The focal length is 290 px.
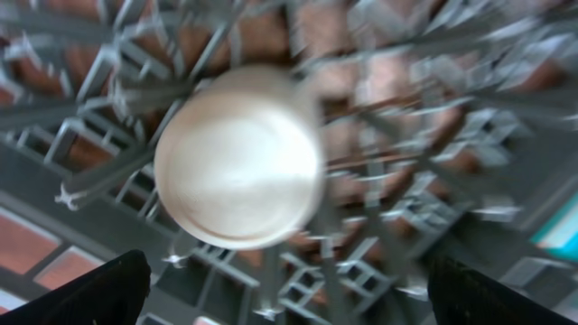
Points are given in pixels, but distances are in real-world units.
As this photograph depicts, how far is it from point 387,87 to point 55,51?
0.210 meters

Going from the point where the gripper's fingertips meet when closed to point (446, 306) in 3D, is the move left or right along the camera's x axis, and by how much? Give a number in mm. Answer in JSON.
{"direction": "right", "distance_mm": 47}

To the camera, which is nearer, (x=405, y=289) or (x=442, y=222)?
(x=405, y=289)

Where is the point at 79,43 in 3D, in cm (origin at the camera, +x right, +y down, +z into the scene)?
(-13.0, -7.4, 17.9)

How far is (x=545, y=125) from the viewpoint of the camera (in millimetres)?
190

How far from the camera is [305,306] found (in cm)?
24.3

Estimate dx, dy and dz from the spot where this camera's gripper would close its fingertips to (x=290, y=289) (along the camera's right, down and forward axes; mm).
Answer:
(1, 69, 144)

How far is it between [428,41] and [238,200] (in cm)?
13.5

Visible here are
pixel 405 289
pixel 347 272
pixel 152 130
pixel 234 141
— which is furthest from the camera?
pixel 347 272

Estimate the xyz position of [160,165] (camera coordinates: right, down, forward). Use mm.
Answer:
(-45, 1, 102)

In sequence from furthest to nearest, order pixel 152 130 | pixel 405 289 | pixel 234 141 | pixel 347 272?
pixel 347 272 → pixel 152 130 → pixel 405 289 → pixel 234 141

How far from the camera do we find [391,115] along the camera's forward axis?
0.197 meters

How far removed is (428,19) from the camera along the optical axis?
7.12 inches

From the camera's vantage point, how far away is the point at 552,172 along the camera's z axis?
0.556ft

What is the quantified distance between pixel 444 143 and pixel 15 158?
288 mm

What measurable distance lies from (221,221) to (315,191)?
3.5cm

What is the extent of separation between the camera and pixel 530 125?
0.198m

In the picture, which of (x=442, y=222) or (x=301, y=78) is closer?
(x=301, y=78)

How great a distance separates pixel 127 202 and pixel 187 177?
0.144 m

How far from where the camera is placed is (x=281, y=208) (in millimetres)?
105

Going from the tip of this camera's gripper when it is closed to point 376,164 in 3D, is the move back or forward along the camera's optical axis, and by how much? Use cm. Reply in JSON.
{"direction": "forward", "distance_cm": 10.9}

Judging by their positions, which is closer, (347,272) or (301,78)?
(301,78)

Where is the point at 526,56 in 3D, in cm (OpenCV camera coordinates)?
(15.1, -6.9, 18.6)

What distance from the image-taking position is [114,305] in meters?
0.078

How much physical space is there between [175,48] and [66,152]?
0.111 meters

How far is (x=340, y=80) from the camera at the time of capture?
0.198 m

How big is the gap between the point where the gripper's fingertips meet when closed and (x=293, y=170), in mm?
32
